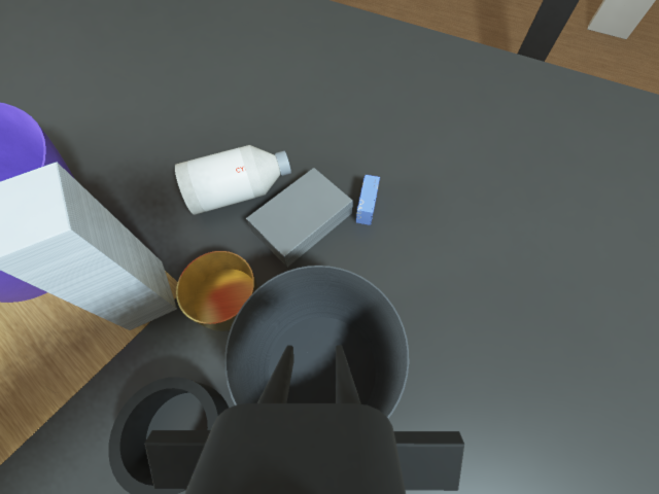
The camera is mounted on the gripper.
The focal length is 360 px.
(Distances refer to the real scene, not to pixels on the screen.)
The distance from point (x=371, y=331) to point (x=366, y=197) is 165 millimetres.
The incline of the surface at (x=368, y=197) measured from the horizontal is 0 deg.
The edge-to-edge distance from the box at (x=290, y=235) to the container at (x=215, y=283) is 37 millimetres.
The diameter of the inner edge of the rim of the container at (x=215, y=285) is 79 millimetres.
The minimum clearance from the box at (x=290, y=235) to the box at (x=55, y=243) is 114 millimetres.
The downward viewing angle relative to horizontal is 63 deg.
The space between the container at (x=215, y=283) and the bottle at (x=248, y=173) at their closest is 71 millimetres.
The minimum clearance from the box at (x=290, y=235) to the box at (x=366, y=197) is 8 millimetres.
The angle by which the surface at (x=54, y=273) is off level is 90 deg.
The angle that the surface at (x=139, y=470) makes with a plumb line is 0 deg.
